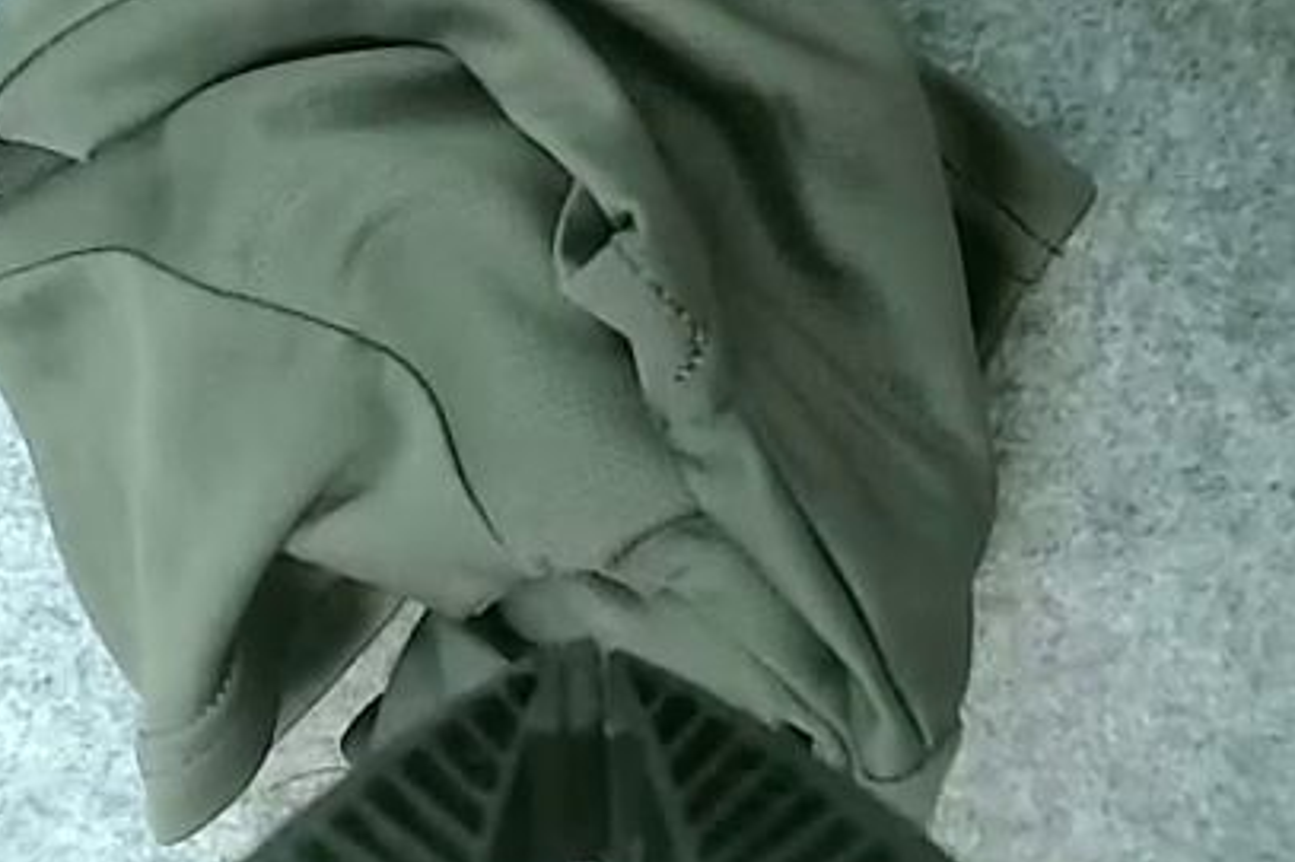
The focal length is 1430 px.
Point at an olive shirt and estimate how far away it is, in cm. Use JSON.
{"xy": [469, 281], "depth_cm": 18.4}
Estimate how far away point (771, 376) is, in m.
0.18
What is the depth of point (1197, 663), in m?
0.24
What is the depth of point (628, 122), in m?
0.18
